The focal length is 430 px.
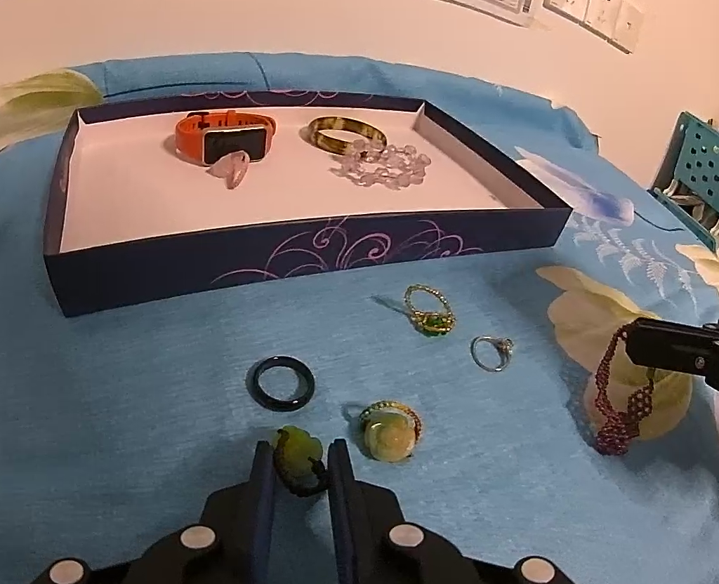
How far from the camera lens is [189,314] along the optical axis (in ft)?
0.54

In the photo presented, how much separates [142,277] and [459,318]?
0.459 ft

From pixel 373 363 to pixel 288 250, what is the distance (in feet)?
0.19

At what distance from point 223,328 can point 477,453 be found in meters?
0.11

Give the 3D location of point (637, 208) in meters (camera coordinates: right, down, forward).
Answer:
(0.322, -0.104, 0.418)

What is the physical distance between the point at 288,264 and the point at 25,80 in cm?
31.9

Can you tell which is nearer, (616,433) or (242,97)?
(616,433)

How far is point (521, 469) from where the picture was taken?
0.14 meters

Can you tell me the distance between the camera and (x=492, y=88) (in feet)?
1.63

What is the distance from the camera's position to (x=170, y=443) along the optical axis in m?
0.12

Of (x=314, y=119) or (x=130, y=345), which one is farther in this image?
(x=314, y=119)

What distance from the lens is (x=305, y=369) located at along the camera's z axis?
0.507 ft

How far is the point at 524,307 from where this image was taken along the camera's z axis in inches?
8.68

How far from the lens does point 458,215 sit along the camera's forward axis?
214 mm

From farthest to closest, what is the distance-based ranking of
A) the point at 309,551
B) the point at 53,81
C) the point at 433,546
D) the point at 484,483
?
the point at 53,81 > the point at 484,483 > the point at 309,551 > the point at 433,546

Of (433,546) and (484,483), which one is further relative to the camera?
(484,483)

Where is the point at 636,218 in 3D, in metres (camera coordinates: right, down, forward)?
(0.303, -0.088, 0.397)

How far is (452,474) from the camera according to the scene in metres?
0.14

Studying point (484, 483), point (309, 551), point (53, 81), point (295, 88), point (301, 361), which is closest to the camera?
point (309, 551)

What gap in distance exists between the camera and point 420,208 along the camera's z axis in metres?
0.27

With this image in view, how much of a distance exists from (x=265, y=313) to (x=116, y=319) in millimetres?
61

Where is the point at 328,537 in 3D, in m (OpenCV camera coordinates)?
(-0.007, 0.071, 0.112)

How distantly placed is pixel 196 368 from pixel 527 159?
1.288ft
